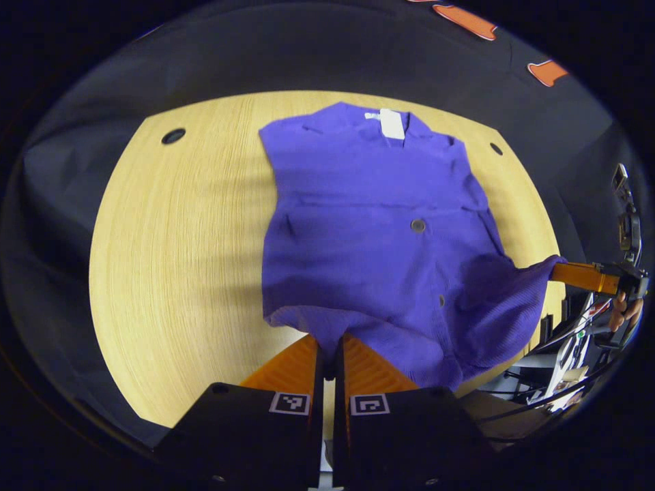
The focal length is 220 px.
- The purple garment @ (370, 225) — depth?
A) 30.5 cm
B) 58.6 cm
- A
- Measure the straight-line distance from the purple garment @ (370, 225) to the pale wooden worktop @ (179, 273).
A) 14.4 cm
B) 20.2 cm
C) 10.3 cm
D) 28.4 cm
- D
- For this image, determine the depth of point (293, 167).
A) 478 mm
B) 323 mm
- B
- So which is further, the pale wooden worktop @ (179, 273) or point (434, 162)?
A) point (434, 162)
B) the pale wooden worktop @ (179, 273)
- A
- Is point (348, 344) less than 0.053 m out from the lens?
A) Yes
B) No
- B
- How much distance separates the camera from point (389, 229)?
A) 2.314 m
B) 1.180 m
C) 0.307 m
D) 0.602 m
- C
